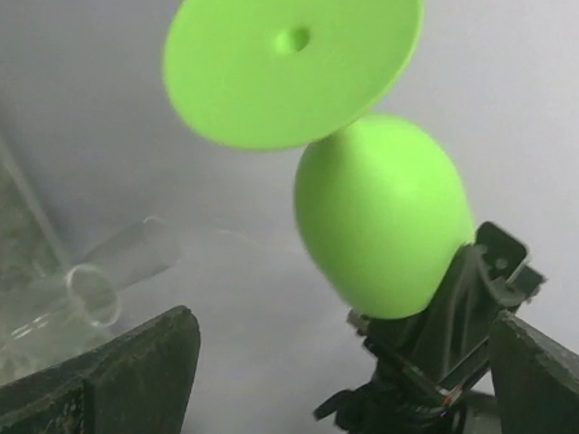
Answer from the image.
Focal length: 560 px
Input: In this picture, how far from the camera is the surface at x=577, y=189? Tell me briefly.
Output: Depth: 61.7 cm.
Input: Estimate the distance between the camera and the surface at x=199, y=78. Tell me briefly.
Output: About 16.1 cm.
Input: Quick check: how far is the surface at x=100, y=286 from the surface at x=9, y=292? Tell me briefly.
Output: About 19.9 cm.
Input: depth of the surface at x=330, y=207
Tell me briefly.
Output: Approximately 22.6 cm.
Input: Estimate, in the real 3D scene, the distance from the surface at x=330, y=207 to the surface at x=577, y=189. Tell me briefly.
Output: Estimated: 50.6 cm.
